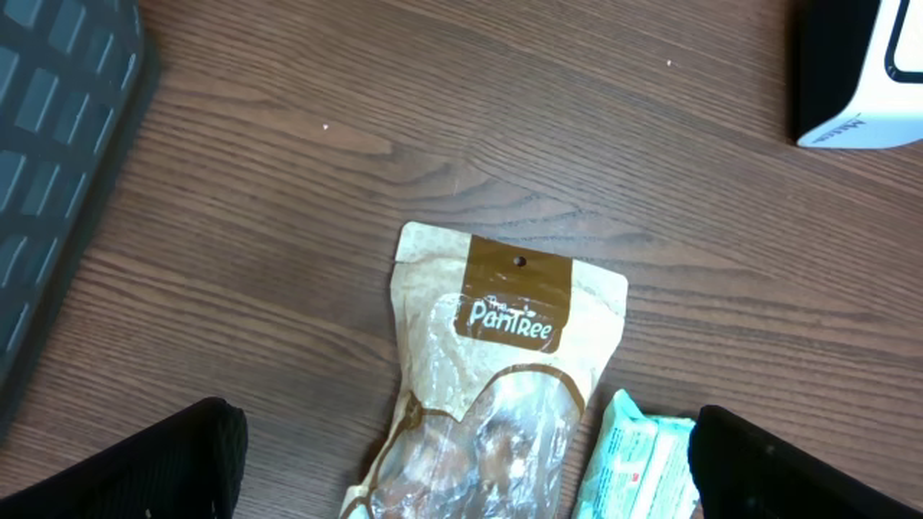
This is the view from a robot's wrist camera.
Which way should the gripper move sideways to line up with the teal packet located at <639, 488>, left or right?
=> Right
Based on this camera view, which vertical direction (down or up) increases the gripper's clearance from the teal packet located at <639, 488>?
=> Up
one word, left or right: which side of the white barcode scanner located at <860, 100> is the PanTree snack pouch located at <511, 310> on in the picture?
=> Left
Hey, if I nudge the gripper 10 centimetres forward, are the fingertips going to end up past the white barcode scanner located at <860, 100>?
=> Nope
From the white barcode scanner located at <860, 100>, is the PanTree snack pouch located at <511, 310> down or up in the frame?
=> Down
